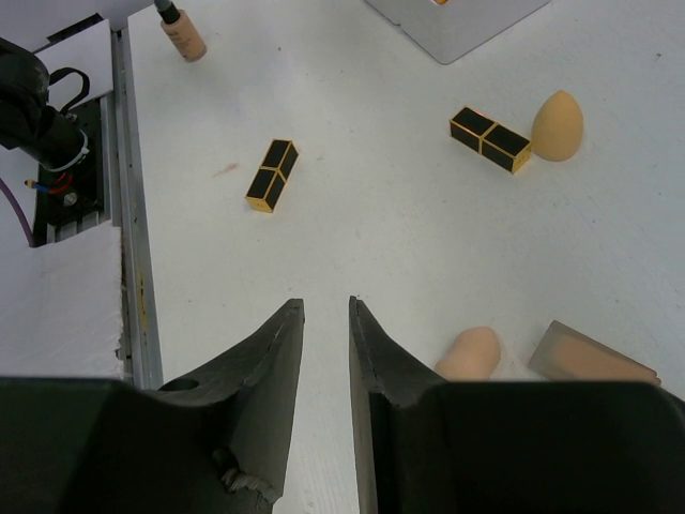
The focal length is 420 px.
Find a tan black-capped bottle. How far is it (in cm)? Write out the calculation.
Location: (177, 24)
Opposite edges: (168, 35), (191, 20)
Apparent size = √((191 − 168)² + (35 − 20)²) = 27 px
Real size ≈ 3.6 cm
Depth = focal length × real size ÷ apparent size = 420 × 3.6 ÷ 27 = 56.0 cm
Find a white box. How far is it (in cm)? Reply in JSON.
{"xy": [451, 29], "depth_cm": 40.5}
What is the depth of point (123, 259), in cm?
45.3
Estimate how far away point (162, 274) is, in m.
0.42
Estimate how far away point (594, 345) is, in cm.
26.9
